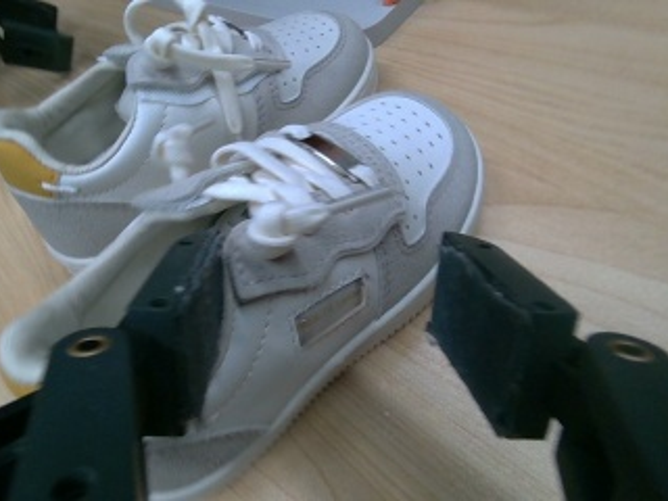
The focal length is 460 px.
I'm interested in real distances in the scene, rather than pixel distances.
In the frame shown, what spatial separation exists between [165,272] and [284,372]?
2.23 inches

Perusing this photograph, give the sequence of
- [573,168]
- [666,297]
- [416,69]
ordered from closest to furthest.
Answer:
[666,297] → [573,168] → [416,69]

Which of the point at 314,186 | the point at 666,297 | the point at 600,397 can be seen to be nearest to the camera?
the point at 600,397

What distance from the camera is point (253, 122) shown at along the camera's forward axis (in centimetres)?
16.5

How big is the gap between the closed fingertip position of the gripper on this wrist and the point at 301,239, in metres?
0.013

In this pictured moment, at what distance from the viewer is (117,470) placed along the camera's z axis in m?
0.045

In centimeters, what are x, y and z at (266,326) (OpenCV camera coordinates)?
(-1.8, 2.0, 11.7)

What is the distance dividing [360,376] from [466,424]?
0.112 ft

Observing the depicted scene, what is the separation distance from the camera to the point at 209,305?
0.275ft

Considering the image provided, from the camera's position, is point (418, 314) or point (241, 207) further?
point (418, 314)

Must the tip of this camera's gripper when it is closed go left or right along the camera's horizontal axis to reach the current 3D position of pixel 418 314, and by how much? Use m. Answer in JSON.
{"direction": "right", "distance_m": 0.029}

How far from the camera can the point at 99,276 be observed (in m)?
0.099

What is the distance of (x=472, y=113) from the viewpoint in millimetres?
200

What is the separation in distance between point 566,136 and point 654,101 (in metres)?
0.035

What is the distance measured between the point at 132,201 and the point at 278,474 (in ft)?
0.330

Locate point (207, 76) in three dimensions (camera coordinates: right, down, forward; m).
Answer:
(-0.045, -0.062, 0.158)

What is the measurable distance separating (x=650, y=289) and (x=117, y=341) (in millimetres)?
152

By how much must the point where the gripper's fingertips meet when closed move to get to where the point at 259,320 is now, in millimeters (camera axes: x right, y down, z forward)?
(-18, 11, 2)

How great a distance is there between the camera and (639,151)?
173 millimetres

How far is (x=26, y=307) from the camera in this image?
19.2 centimetres

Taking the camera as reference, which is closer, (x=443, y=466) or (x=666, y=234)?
(x=443, y=466)

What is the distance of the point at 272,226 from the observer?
10.5 cm

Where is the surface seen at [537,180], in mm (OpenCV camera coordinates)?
(75, -26, 175)

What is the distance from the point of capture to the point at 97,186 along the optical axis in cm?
14.3

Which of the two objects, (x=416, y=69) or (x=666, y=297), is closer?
(x=666, y=297)

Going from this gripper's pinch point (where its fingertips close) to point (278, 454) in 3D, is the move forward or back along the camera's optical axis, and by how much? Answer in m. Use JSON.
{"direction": "forward", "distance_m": 0.027}
